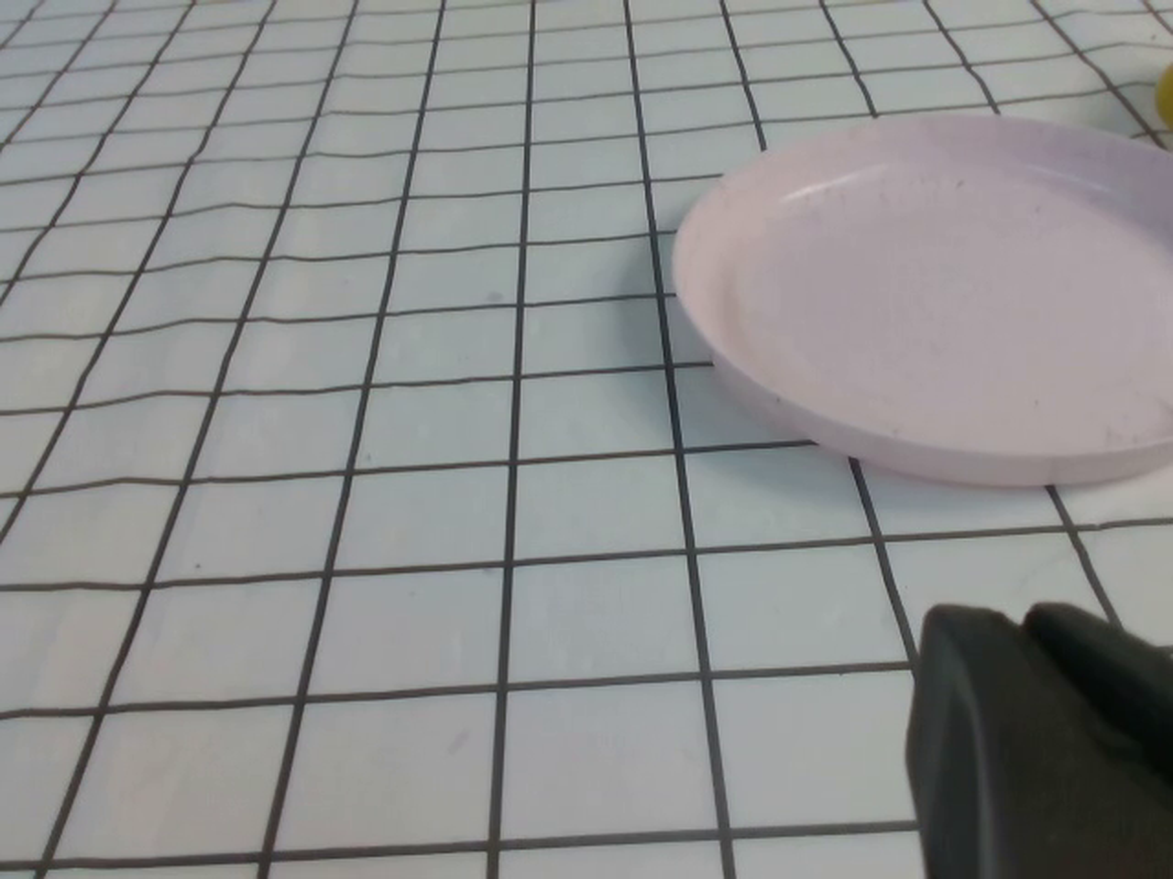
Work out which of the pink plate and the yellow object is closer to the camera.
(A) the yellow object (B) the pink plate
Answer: B
